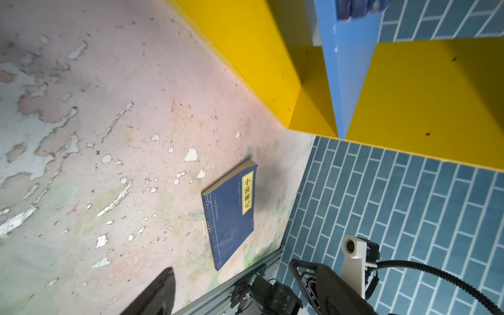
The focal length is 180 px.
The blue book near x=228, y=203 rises 1.7 centimeters from the table.
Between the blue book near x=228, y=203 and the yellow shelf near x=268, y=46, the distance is 26.0 centimeters.
